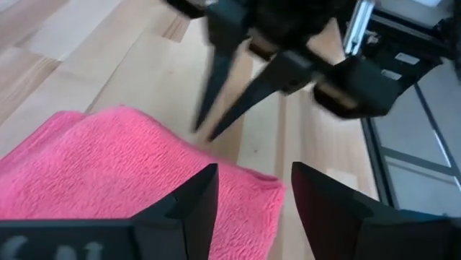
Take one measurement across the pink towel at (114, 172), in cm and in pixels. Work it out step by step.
Physical size ≈ 19.4 cm
Opposite edges: (11, 153), (280, 204)
Size in the image = √((280 − 11)² + (204 − 153)²) = 274 px
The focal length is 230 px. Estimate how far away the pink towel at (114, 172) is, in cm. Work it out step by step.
Distance = focal length × physical size ÷ size in the image = 230 × 19.4 ÷ 274 = 16.3 cm
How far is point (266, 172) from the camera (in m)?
0.204
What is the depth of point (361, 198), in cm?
6.9
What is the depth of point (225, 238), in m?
0.156
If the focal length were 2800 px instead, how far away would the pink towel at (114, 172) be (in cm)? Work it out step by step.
Distance = focal length × physical size ÷ size in the image = 2800 × 19.4 ÷ 274 = 198.2 cm
